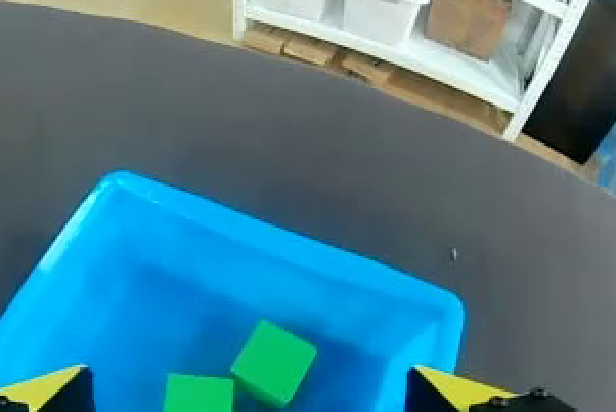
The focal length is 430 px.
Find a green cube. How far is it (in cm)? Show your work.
Location: (273, 363)
Edge pixels: (245, 347), (301, 382)
Apparent size = √((301 - 245)² + (382 - 347)²) = 66 px
True size ≈ 2.9 cm
Depth = focal length · true size / apparent size = 430 · 2.9 / 66 = 18.9 cm
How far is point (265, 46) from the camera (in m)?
1.540
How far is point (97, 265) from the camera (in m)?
0.201
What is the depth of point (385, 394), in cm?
19.9
